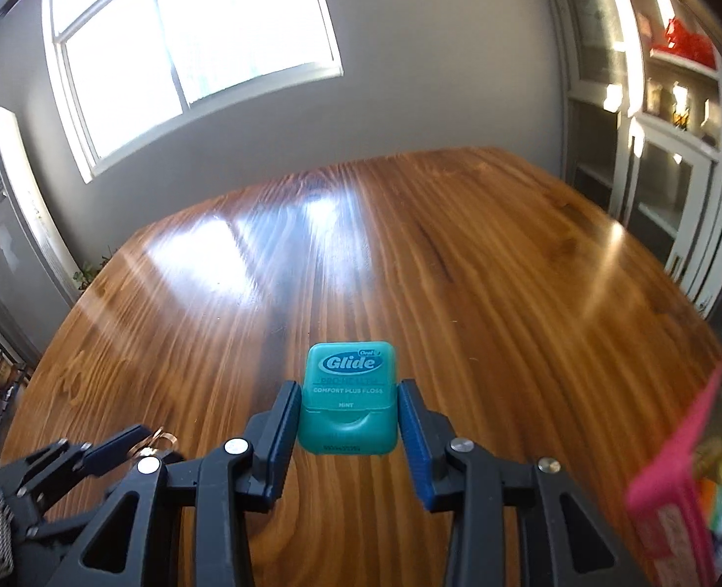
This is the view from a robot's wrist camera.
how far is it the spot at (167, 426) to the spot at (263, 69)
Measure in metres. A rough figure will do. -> 1.28m
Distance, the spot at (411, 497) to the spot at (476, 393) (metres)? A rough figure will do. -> 0.08m
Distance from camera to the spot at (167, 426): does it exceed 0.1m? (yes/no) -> Yes
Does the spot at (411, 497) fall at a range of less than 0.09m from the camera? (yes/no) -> No
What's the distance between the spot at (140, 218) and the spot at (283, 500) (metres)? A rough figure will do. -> 1.52m
